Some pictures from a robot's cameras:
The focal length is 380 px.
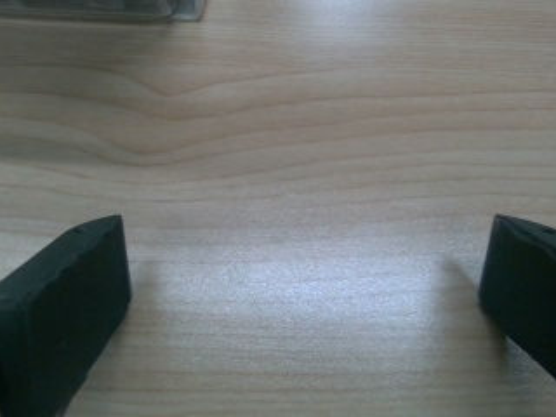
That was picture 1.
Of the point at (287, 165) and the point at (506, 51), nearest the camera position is the point at (287, 165).
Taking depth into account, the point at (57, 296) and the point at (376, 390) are 73 mm apart.
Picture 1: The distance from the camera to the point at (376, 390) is 91 mm.
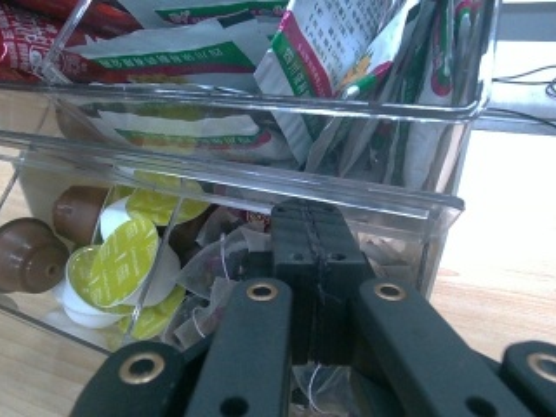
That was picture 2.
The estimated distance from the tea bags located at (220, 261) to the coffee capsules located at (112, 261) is 61 mm.
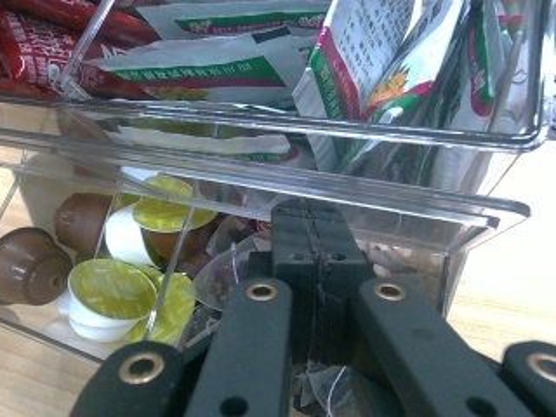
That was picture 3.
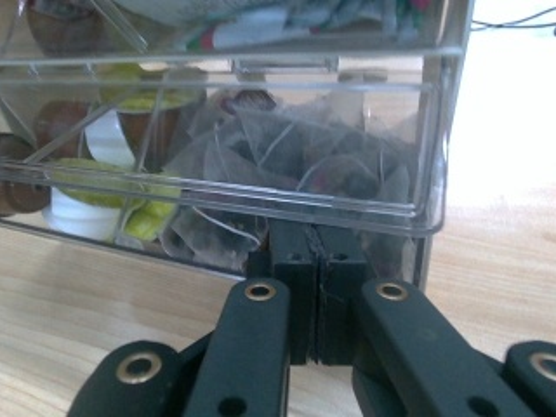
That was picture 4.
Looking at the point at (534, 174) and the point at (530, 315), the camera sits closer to the point at (530, 315).
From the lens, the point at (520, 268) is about 211 mm away.
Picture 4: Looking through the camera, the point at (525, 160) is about 266 mm away.
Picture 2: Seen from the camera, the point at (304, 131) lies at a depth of 139 mm.
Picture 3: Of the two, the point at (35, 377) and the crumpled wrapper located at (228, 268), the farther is the point at (35, 377).
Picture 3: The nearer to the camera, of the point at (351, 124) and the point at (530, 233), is the point at (351, 124).
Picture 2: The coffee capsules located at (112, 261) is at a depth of 214 mm.
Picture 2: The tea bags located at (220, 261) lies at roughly 217 mm from the camera.
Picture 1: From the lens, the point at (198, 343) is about 95 mm away.
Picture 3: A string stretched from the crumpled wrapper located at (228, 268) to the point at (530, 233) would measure 258 mm.
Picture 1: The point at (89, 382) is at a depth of 90 mm.
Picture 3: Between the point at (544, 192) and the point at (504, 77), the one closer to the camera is the point at (504, 77).
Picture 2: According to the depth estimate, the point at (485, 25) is 90 mm from the camera.
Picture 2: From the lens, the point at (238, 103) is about 96 mm away.
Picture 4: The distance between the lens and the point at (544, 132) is 282 mm.
